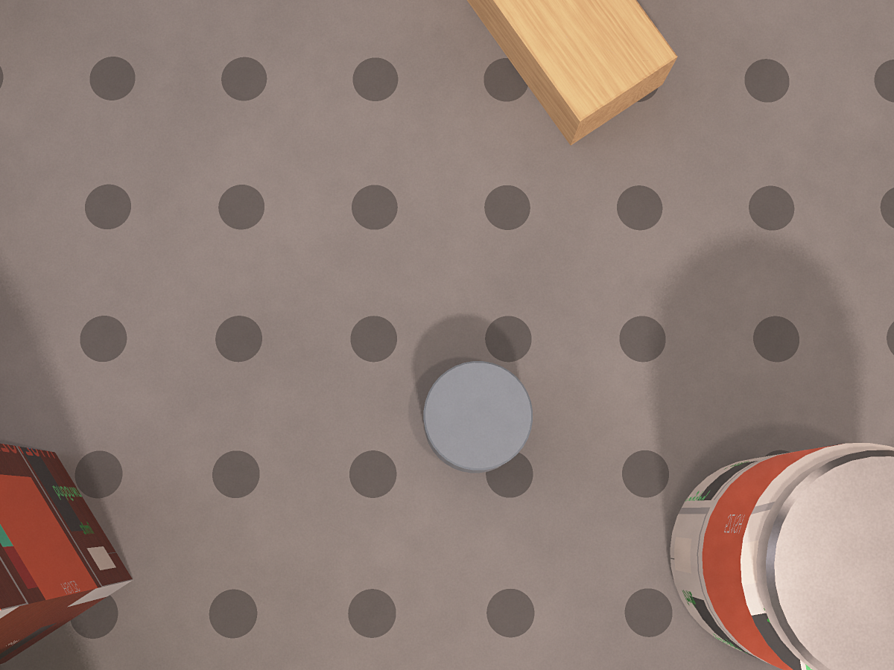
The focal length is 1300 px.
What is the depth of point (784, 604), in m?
0.38
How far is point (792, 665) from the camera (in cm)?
39.3
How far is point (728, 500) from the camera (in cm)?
43.9
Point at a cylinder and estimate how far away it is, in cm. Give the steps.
Position in the image: (477, 416)
Endpoints: (478, 361), (478, 472)
Size in pixels = 472 − 361 = 111 px
Real size ≈ 4.2 cm
Distance from the camera = focal length × real size / size in pixels = 1300 × 4.2 / 111 = 49.2 cm
